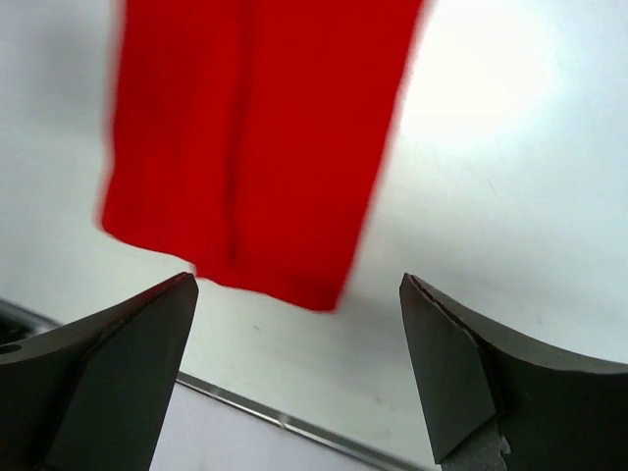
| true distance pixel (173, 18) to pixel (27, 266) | 27 cm. |
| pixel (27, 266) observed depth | 37 cm. |
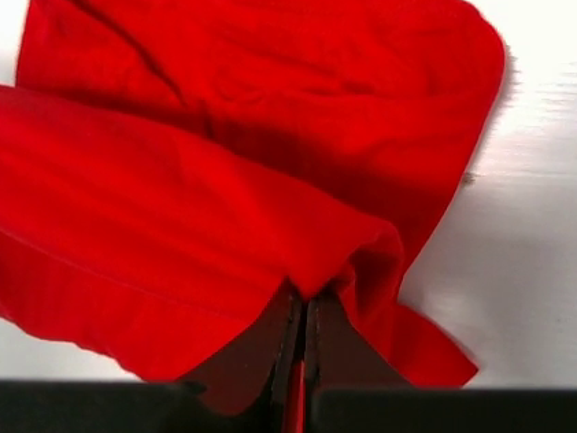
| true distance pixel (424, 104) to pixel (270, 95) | 7 cm. |
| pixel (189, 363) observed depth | 29 cm. |
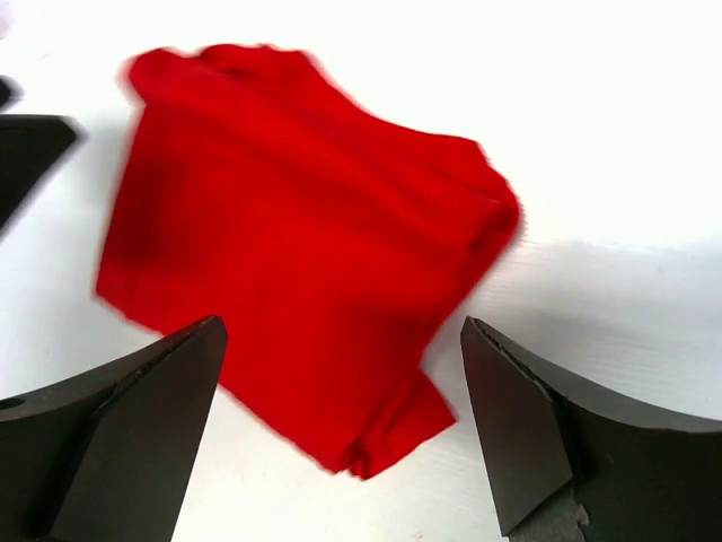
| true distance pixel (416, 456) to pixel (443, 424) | 3 cm. |
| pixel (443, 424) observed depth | 27 cm. |
